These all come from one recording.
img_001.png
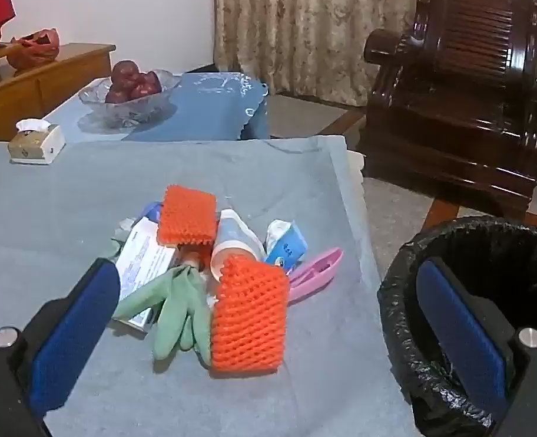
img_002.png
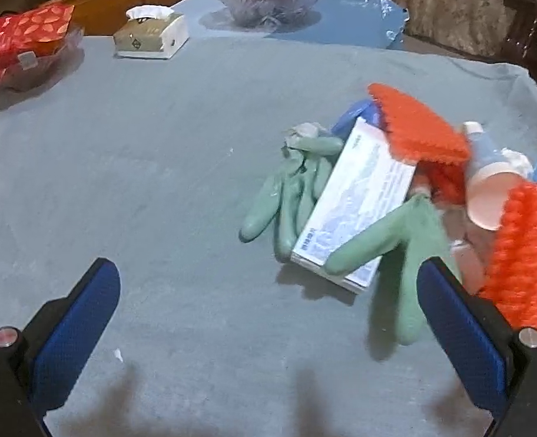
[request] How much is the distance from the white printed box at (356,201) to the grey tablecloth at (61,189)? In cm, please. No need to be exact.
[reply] 29
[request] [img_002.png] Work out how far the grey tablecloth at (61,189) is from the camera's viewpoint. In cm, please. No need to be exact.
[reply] 34
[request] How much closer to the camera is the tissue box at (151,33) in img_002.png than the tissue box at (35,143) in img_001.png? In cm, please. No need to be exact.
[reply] 11
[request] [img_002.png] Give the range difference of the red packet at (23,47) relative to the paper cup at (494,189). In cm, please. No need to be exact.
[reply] 24
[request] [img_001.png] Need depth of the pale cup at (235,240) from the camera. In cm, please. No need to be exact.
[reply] 38
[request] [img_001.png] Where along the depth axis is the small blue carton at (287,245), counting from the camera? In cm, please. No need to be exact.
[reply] 43
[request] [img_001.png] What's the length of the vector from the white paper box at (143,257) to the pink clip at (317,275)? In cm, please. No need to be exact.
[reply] 19
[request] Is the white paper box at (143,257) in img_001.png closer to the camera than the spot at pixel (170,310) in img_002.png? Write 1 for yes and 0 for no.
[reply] 0
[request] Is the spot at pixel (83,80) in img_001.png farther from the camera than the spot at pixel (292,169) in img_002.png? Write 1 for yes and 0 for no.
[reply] 1
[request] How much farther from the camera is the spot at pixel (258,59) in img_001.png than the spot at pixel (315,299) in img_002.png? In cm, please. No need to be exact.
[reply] 223
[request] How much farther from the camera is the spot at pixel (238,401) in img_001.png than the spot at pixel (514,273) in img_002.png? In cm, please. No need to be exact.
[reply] 13
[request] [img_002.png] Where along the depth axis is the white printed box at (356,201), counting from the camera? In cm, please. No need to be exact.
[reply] 24
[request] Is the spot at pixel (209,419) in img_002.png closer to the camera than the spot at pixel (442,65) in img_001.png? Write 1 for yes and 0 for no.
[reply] 1
